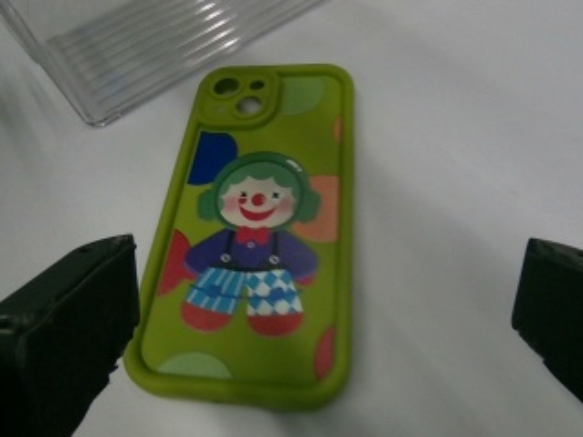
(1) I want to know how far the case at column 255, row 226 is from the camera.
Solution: Roughly 5.9 inches
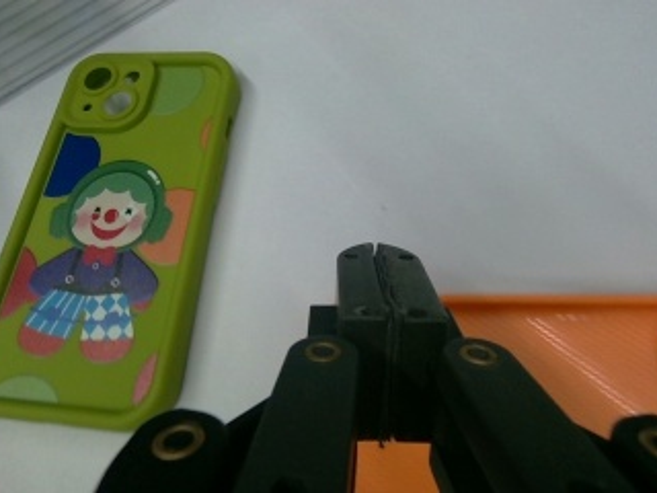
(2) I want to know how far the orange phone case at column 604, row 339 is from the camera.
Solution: Roughly 5.6 inches
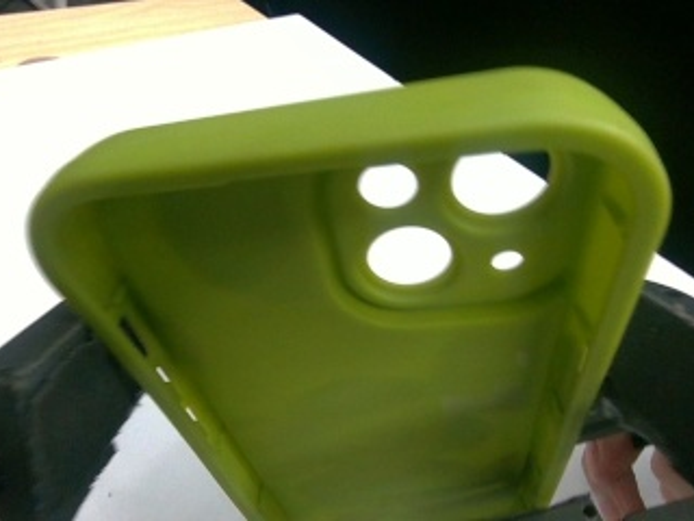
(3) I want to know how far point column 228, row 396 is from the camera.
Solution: Roughly 3.5 inches
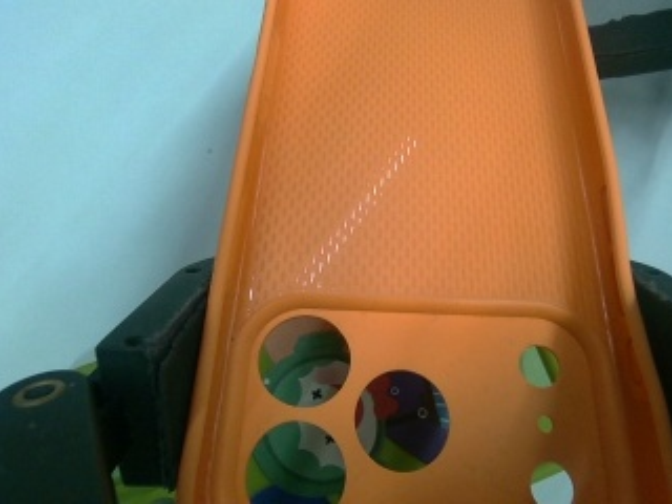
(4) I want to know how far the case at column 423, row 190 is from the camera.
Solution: Roughly 3.4 inches
